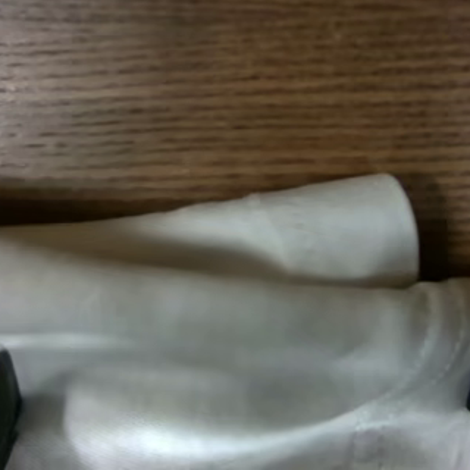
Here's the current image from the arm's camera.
The gripper tips — how far from the white cloth at column 193, row 369?
12 millimetres

